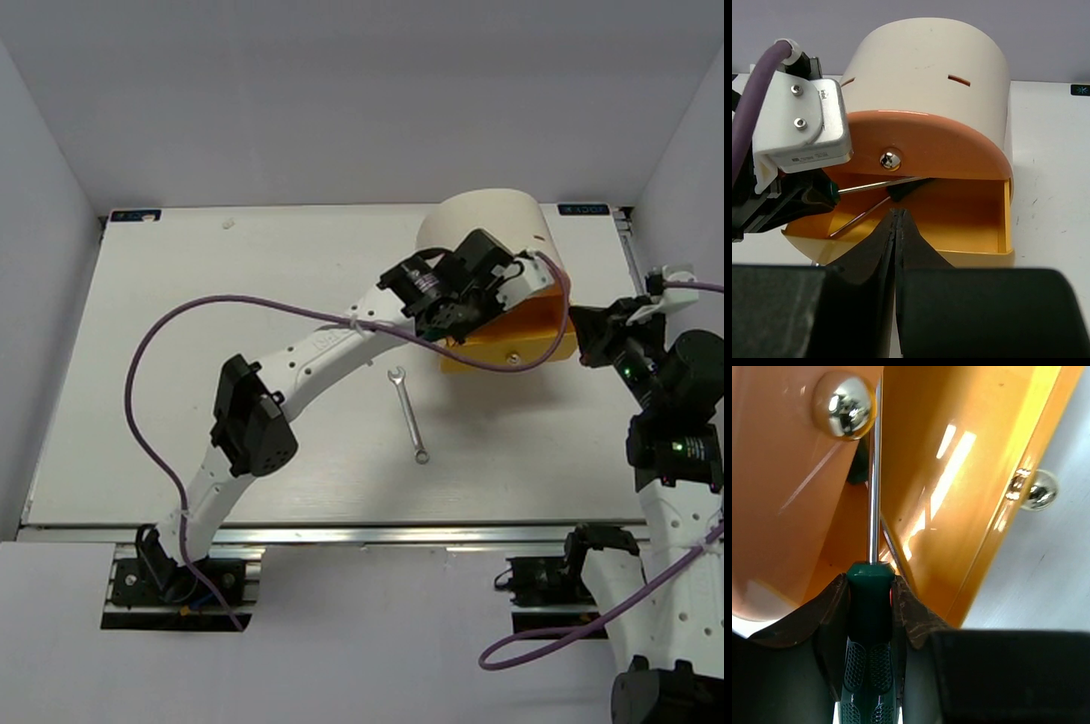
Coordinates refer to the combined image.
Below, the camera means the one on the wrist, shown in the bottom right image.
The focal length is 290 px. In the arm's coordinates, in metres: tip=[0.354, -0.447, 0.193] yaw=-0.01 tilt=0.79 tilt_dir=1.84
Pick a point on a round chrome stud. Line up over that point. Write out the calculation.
Round chrome stud: pixel (843, 403)
Spot straight below the gripper: (900, 560)
Offset right in the image: about 0.005 m (measured in the arm's xy plane; from this camera angle, the point appears left of the landing spot)
Offset up in the image: about 0.071 m
Image right, in the arm's axes = (cos(yaw), sin(yaw)) = (cos(-0.01), sin(-0.01)) = (1.000, -0.010)
Image up, in the arm's axes = (-sin(yaw), cos(yaw)) = (0.010, 1.000)
Move = offset right * image right + offset up * image up = 0.005 * (1.000, -0.010) + 0.071 * (0.010, 1.000) = (0.006, 0.071) m
Goal = tip + move = (0.354, -0.447) + (0.006, 0.071) = (0.360, -0.376) m
Length of the move = sqrt(0.006^2 + 0.071^2) = 0.071 m
Lined up before the move (within 0.02 m)? 0.071 >= 0.02, so no
